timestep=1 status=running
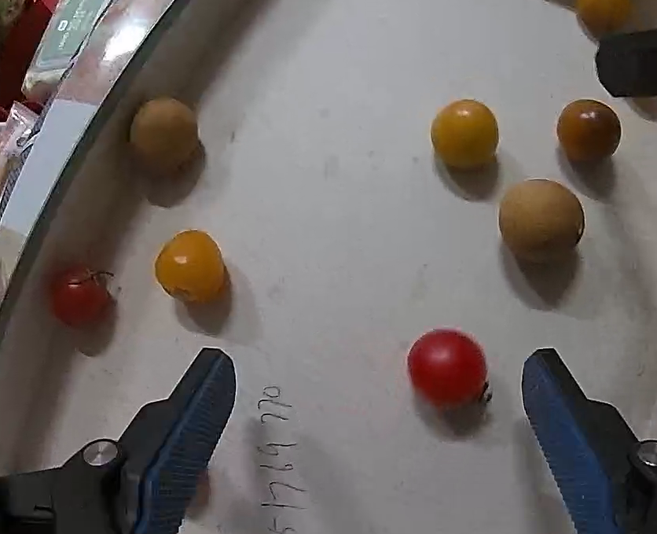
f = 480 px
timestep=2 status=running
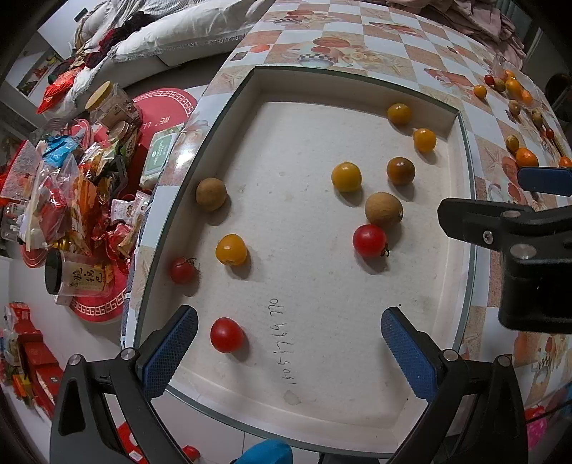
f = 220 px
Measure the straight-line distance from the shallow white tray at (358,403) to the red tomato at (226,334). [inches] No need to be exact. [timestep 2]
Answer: 4 in
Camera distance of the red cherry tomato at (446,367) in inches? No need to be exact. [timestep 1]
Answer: 5 in
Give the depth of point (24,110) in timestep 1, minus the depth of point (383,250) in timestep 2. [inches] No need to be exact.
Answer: 9 in
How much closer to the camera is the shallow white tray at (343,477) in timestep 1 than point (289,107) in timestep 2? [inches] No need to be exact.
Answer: 2 in
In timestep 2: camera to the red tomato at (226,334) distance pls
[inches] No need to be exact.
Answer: 5 in
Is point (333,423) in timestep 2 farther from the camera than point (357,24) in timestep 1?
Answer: no
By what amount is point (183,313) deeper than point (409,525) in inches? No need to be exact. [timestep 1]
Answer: 1 in
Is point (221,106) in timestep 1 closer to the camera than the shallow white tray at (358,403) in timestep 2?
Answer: no
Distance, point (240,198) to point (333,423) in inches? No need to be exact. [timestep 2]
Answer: 7 in
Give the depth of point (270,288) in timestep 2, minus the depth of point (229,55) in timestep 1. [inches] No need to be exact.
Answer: -1 in
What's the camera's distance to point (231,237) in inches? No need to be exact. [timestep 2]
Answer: 6 in
